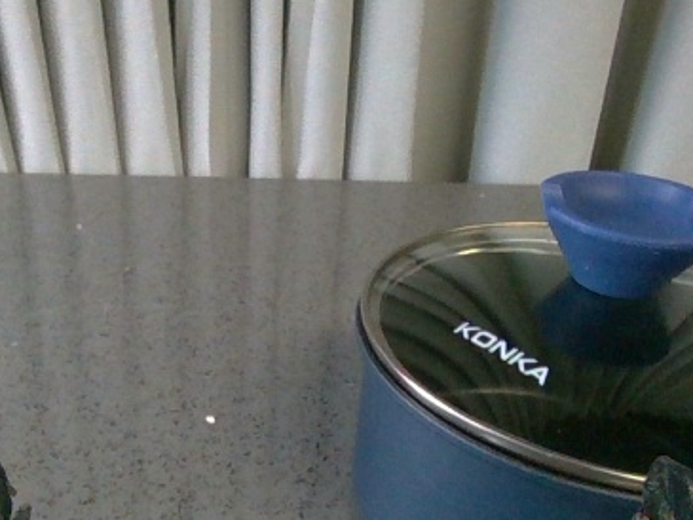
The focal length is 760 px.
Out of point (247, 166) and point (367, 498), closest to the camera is point (367, 498).
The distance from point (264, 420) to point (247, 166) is 35.8 centimetres.
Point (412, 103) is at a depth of 64.9 centimetres.
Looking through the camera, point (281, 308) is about 46.2 centimetres away.
